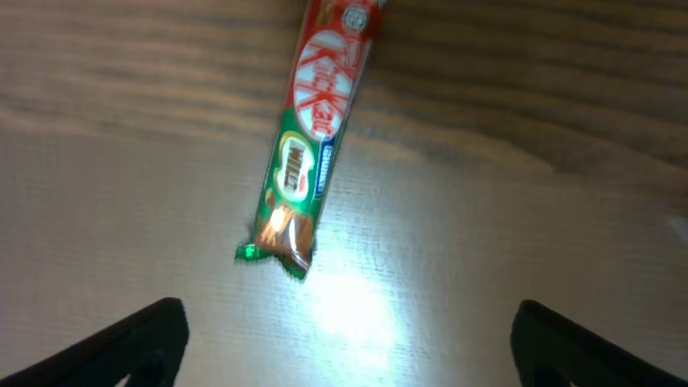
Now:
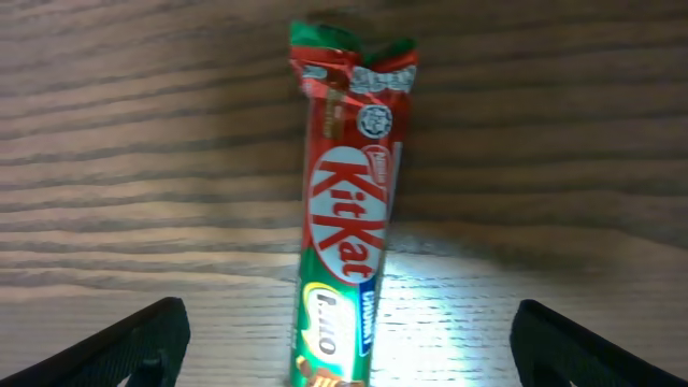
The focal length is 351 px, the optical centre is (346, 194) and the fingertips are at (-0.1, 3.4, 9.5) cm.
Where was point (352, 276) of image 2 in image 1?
[319, 132]
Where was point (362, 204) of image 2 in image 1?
[336, 77]
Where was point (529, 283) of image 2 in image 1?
[444, 173]
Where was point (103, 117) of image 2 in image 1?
out of view
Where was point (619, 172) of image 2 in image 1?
[518, 99]
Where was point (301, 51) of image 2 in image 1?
out of view
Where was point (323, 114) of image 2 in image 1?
[320, 3]
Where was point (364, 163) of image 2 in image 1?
[343, 46]
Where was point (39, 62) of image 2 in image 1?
out of view
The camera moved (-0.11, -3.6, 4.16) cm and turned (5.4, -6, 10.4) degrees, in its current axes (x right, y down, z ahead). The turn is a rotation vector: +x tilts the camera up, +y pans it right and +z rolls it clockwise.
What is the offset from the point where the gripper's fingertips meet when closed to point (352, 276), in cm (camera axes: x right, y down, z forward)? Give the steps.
Match in image 1: (319, 132)
Lens distortion: small
With the camera's turn undone = (319, 132) rotated by (-5.4, 6, -10.4) degrees = (348, 168)
Disparity in y = 168 − 276 = -108 px
Pixels from centre = 168 − 194 = -26 px
Depth = (focal length × move down − pixels from centre × move ahead) / disparity = (351 × (-3.6) − (-26) × 4.16) / (-108) = (-1263.6 − (-108.16)) / (-108) = -1155.44 / (-108) = 10.7 cm
Right of the camera = (x − centre x) × depth / focal length = (352 − 346) × 10.7 / 351 = 0.2 cm
Down from the camera = (y − centre y) × depth / focal length = (276 − 194) × 10.7 / 351 = 2.5 cm
Offset = (right, down, depth) − fingertips = (0.2, 2.5, 10.7) − (-0.1, 3.4, 9.5) = (0.3, -0.9, 1.2) cm
Between the fingers? maybe
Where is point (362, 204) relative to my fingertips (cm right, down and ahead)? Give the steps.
Match in image 1: (336, 77)
Lens distortion: small
With the camera's turn undone = (336, 77) rotated by (-5.4, 6, -10.4) degrees = (355, 113)
Disparity in y = 113 − 204 = -91 px
Pixels from centre = 113 − 194 = -81 px
Depth = (focal length × move down − pixels from centre × move ahead) / disparity = (351 × (-3.6) − (-81) × 4.16) / (-91) = (-1263.6 − (-336.96)) / (-91) = -926.64 / (-91) = 10.2 cm
Right of the camera = (x − centre x) × depth / focal length = (362 − 346) × 10.2 / 351 = 0.5 cm
Down from the camera = (y − centre y) × depth / focal length = (204 − 194) × 10.2 / 351 = 0.3 cm
Offset = (right, down, depth) − fingertips = (0.5, 0.3, 10.2) − (-0.1, 3.4, 9.5) = (0.6, -3.1, 0.7) cm
Between the fingers? no
